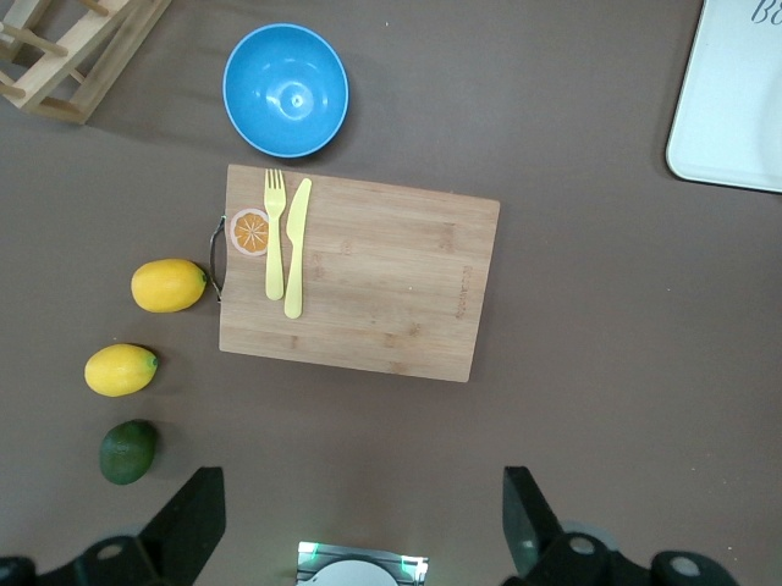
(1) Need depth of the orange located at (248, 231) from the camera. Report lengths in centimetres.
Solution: 57.7 cm
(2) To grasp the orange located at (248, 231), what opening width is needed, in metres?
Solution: 0.047 m
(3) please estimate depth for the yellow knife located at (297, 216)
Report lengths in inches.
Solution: 22.6 in
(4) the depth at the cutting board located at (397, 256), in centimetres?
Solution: 58.8 cm
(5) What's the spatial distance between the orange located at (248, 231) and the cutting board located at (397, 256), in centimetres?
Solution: 18.5 cm
